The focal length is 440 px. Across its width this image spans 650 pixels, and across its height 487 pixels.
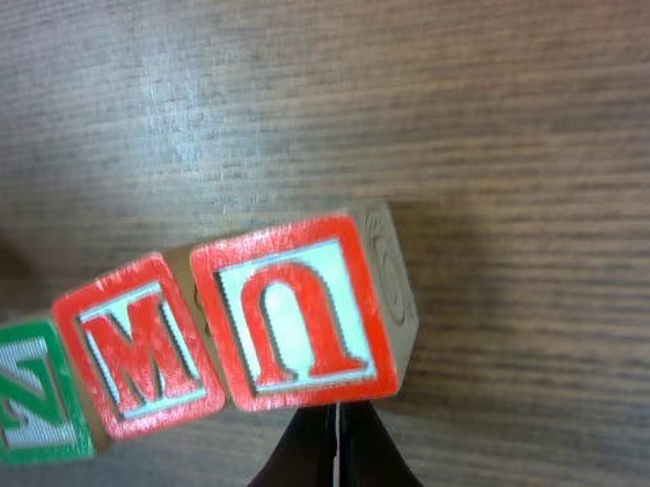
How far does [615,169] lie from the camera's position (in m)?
0.081

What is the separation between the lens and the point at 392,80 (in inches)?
3.55

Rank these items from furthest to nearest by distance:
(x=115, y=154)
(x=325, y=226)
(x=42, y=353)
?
(x=115, y=154) > (x=42, y=353) > (x=325, y=226)

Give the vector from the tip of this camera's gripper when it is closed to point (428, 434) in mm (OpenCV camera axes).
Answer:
(21, 9, 4)

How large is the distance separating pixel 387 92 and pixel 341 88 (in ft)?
0.033

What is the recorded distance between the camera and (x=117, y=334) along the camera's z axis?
3.23 inches

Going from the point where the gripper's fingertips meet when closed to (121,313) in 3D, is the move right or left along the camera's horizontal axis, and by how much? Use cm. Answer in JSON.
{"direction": "left", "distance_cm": 4.0}

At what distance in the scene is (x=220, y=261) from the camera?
0.239 feet

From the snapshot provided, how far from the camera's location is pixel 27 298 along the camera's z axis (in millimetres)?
130

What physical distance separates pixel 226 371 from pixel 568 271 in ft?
0.223

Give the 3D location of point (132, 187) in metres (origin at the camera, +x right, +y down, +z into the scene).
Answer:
(-0.049, -0.014, 0.113)

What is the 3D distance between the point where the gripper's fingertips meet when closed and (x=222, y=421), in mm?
38

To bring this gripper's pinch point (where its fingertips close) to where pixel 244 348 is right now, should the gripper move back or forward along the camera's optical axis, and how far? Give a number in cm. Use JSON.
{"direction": "back", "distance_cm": 2.1}

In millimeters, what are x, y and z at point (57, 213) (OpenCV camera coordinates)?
(-73, -8, 122)

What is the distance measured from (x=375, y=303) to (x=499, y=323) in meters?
0.038

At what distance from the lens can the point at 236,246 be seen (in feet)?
0.235

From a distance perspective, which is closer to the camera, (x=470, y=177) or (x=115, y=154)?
(x=470, y=177)

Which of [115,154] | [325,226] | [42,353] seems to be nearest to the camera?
[325,226]

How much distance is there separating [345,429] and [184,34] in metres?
0.093

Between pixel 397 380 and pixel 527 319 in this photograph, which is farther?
pixel 527 319

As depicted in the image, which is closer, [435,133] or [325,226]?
[325,226]

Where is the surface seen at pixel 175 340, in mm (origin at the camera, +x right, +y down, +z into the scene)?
(-26, 17, 78)

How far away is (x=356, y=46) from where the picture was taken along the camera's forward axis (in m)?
0.092

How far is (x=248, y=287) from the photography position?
7.1 centimetres

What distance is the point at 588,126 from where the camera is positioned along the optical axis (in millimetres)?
81

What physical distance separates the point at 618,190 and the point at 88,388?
10.9 centimetres

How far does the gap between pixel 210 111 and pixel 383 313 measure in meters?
0.065
